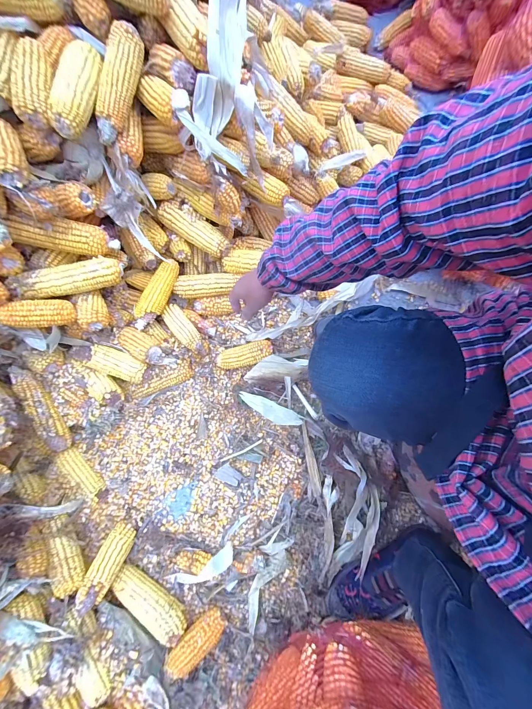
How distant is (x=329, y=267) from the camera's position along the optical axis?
0.372m

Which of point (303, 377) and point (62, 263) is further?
point (303, 377)

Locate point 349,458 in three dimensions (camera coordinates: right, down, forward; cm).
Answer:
(16.0, 19.9, 55.8)

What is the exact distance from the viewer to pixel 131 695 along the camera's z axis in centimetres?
47.3

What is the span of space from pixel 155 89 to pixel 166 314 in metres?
0.367

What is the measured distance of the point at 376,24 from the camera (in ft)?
2.636

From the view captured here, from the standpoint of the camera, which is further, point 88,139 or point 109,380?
point 109,380

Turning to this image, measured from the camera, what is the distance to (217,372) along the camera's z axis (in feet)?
2.178

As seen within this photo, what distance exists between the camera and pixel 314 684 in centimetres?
34.0

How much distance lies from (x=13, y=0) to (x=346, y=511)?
2.973 ft

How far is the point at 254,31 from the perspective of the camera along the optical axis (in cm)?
53.2

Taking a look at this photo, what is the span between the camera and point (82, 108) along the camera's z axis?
1.307 feet

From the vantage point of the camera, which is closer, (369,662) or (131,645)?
(369,662)

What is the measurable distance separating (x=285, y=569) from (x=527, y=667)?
17.13 inches

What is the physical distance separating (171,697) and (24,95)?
36.15 inches

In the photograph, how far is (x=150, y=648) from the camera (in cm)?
49.7

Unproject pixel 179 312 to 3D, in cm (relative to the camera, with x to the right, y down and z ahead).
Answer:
(-18.7, -9.2, 62.8)

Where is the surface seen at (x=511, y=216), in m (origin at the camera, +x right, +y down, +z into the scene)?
(0.146, -0.082, 0.173)

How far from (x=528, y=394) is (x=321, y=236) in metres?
0.253

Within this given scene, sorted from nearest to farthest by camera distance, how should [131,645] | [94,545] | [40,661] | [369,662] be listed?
1. [369,662]
2. [40,661]
3. [131,645]
4. [94,545]

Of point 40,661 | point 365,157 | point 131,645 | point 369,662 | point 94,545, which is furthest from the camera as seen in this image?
point 365,157

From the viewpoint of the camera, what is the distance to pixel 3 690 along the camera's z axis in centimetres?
39.9
